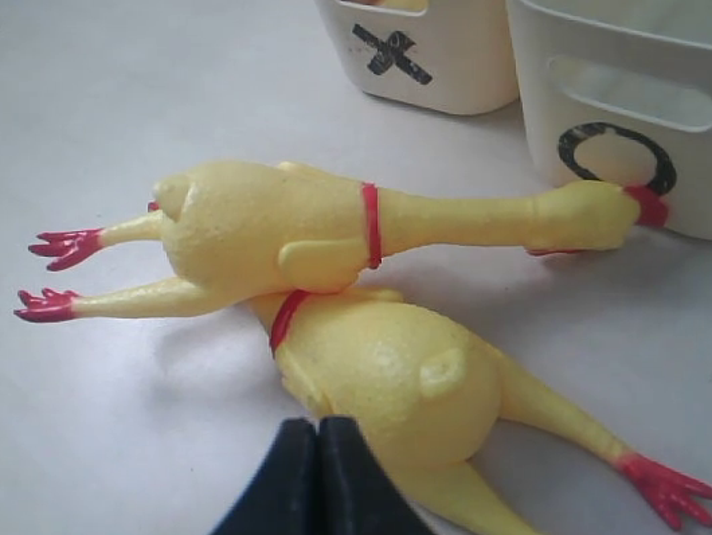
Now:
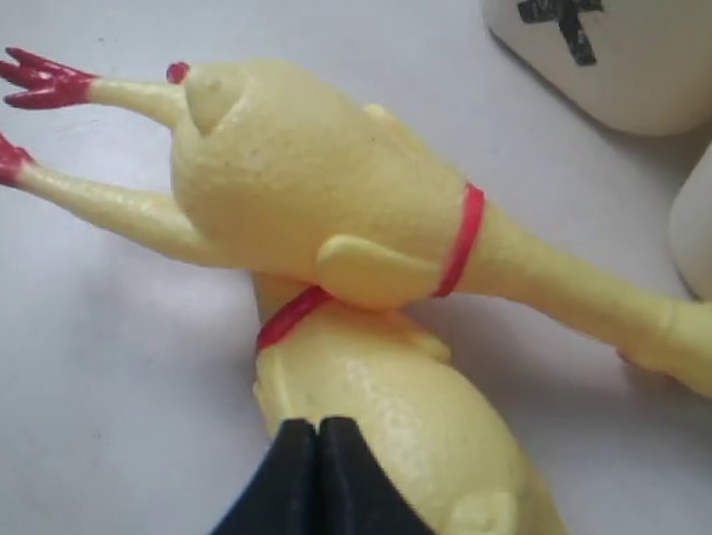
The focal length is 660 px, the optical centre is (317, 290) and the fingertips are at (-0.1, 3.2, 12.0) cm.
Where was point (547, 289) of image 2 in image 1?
[442, 224]
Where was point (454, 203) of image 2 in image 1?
[355, 195]
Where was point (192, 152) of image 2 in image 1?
[173, 233]
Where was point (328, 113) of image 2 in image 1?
[249, 176]
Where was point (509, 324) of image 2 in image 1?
[449, 270]
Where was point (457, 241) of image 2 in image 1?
[366, 217]
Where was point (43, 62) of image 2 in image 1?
[64, 234]
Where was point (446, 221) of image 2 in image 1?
[353, 207]
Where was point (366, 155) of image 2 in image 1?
[283, 190]
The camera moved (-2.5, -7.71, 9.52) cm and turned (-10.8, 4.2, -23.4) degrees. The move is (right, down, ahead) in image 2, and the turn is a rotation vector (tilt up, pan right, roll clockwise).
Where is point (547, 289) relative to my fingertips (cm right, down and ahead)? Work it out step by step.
Match in image 1: (442, 224)
Lens distortion: small
With the camera's turn undone = (442, 224) rotated by (10.8, -4.2, 23.4) degrees = (438, 147)
Shift in y = 147 - 289 = -142 px
Pixels from centre = 147 - 290 = -143 px
Depth = (focal length × move down - pixels from centre × move ahead) / shift = (660 × (-7.71) - (-143) × 9.52) / (-142) = (-5088.6 - (-1361.36)) / (-142) = -3727.24 / (-142) = 26.2 cm
Right of the camera = (x - centre x) × depth / focal length = (547 - 317) × 26.2 / 660 = 9.1 cm
Down from the camera = (y - centre y) × depth / focal length = (289 - 290) × 26.2 / 660 = 0.0 cm
Offset = (right, down, depth) - fingertips = (9.1, 0.0, 26.2) - (-0.1, 3.2, 12.0) = (9.2, -3.2, 14.2) cm
Is that point where the fingertips would close? no
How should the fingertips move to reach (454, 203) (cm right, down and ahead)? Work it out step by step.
Match in image 1: (355, 195)
Lens distortion: small
With the camera's turn undone = (355, 195) rotated by (10.8, -4.2, 23.4) degrees = (370, 81)
Shift in y = 81 - 203 = -122 px
Pixels from centre = 81 - 290 = -209 px
Depth = (focal length × move down - pixels from centre × move ahead) / shift = (660 × (-7.71) - (-209) × 9.52) / (-122) = (-5088.6 - (-1989.68)) / (-122) = -3098.92 / (-122) = 25.4 cm
Right of the camera = (x - centre x) × depth / focal length = (454 - 317) × 25.4 / 660 = 5.3 cm
Down from the camera = (y - centre y) × depth / focal length = (203 - 290) × 25.4 / 660 = -3.3 cm
Offset = (right, down, depth) - fingertips = (5.3, -3.3, 25.4) - (-0.1, 3.2, 12.0) = (5.4, -6.5, 13.4) cm
Is that point where the fingertips would close? no
